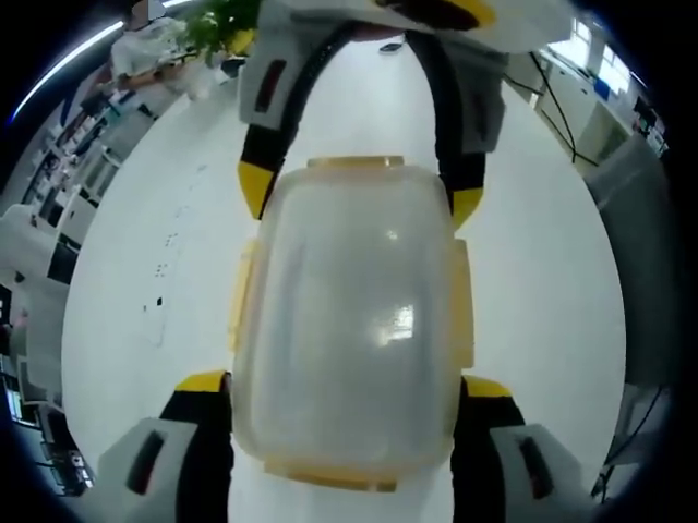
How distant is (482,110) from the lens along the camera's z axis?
0.07 meters

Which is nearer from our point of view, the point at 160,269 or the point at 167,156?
the point at 160,269

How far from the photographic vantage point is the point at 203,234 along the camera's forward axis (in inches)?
8.95

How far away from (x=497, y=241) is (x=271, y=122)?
0.20 meters

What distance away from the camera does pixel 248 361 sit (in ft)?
0.43

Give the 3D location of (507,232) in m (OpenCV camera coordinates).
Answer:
(0.154, -0.035, 0.179)

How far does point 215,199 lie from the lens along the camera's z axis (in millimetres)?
246

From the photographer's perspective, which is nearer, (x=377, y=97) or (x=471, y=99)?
(x=471, y=99)

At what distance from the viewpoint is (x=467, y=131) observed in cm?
8.3

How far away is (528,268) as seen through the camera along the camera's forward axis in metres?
0.16

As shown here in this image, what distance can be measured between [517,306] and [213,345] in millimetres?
270

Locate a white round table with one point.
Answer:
(143, 251)

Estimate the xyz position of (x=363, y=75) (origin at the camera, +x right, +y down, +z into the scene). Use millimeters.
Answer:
(34, -383, 334)

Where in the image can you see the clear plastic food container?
(349, 327)

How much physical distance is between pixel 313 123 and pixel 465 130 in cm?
25.9

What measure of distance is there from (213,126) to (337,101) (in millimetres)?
259

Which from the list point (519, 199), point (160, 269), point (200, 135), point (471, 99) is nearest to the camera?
point (471, 99)

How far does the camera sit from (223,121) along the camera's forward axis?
34.0 centimetres

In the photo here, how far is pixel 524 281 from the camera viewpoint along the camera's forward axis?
0.16 m
